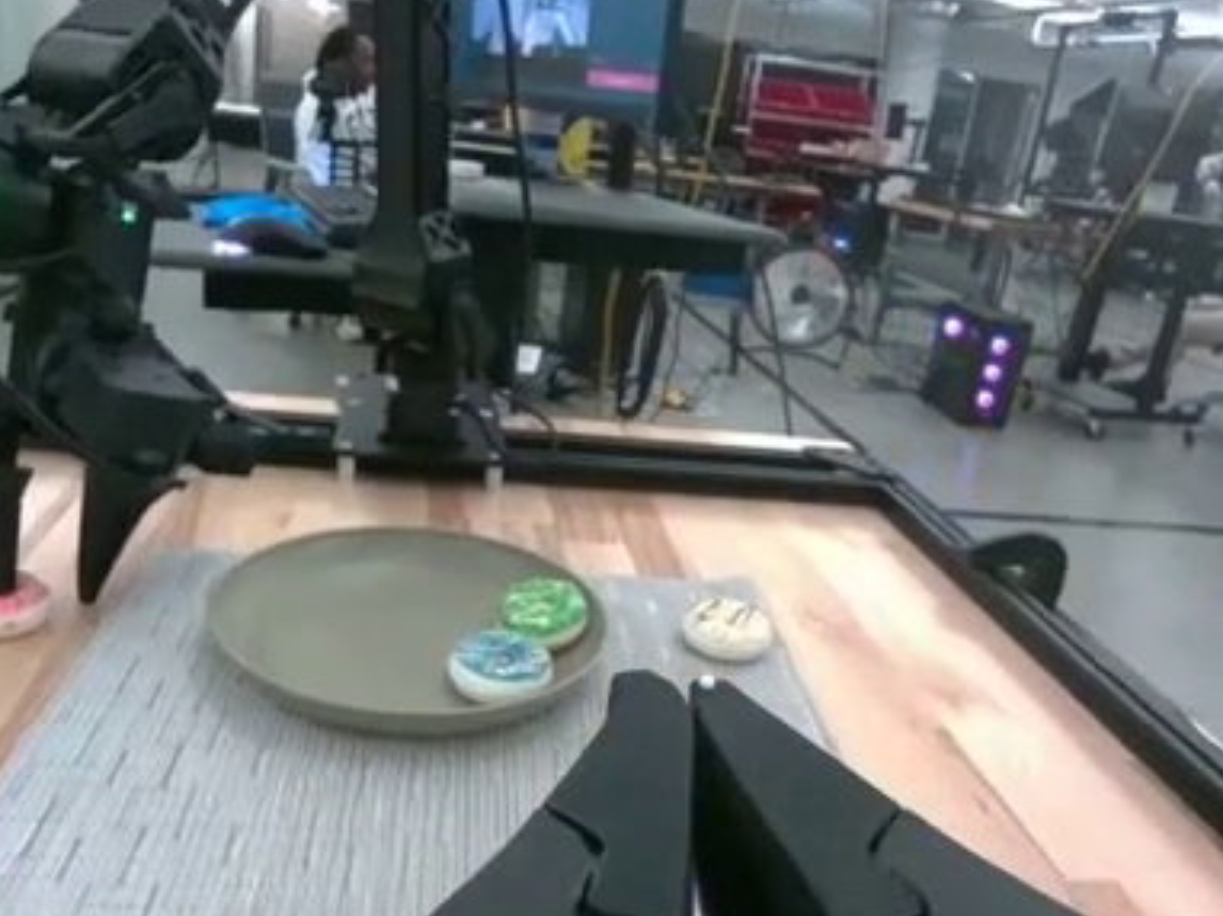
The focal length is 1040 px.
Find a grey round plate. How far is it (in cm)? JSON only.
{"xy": [344, 610], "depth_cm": 55.3}
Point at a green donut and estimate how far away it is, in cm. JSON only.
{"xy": [542, 600], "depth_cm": 55.2}
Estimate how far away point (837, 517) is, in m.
0.801
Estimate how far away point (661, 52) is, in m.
1.201
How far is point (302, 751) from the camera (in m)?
0.443
